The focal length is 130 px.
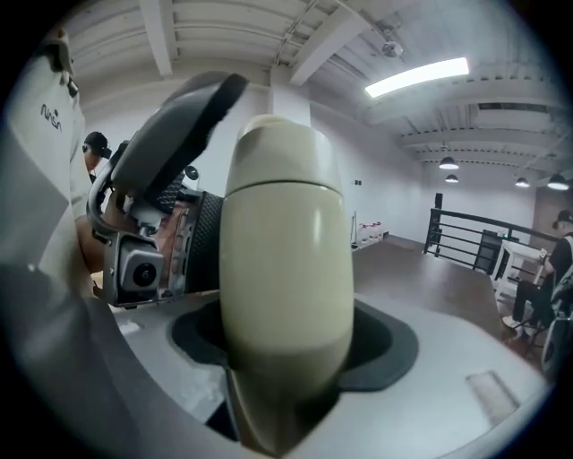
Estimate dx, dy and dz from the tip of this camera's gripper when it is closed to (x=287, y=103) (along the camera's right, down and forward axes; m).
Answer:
(-0.021, -1.518, 1.191)

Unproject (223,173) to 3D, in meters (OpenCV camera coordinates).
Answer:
(-0.780, -0.608, 1.427)

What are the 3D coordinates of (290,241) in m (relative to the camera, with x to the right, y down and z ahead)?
(0.000, 0.007, 0.061)

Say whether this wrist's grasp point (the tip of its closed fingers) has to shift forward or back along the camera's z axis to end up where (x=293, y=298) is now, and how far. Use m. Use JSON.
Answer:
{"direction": "back", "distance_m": 0.047}

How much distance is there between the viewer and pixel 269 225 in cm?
6.2

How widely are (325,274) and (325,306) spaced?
17 millimetres

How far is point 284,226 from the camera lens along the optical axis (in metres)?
0.061

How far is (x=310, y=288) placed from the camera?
61 mm

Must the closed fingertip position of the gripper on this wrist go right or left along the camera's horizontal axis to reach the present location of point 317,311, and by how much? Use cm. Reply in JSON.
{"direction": "right", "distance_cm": 2.1}

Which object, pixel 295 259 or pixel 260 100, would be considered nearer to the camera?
pixel 295 259

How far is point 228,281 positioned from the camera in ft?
0.217

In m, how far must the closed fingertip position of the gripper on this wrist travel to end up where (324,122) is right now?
2.439

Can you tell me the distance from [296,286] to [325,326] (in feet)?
0.094

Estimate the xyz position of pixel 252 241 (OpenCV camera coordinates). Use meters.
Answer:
(-0.018, 0.008, 0.063)

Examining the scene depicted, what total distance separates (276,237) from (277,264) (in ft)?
0.041

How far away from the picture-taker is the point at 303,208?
62 millimetres

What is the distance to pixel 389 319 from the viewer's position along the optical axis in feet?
0.202

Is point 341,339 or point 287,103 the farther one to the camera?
point 287,103

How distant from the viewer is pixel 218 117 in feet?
0.213

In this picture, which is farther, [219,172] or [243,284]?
[219,172]

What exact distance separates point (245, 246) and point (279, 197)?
1.12 inches

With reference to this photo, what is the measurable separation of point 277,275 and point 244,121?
193.1 centimetres

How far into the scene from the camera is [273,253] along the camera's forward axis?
0.200ft

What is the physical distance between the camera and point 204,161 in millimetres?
1309

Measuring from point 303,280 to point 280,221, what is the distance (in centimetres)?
2.9
